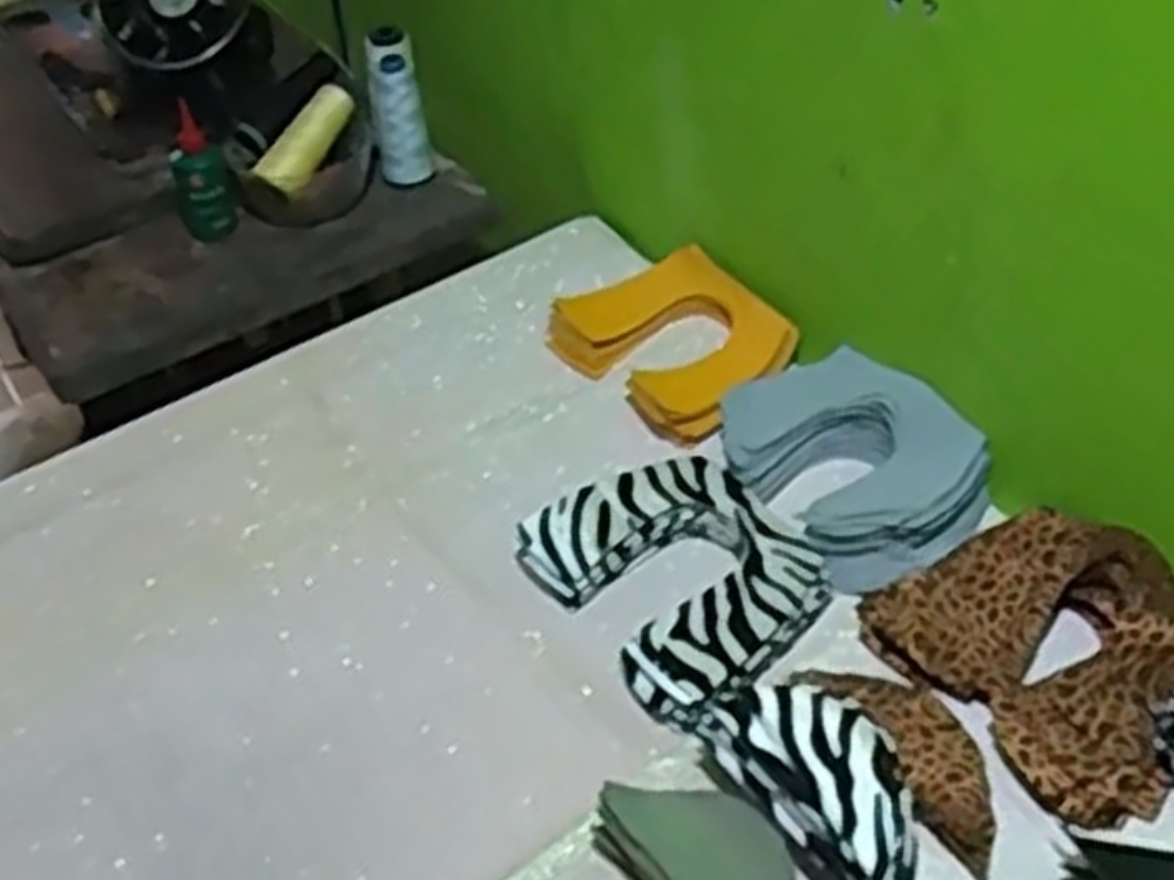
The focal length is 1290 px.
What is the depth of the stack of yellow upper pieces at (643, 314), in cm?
90.3
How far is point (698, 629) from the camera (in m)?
0.72
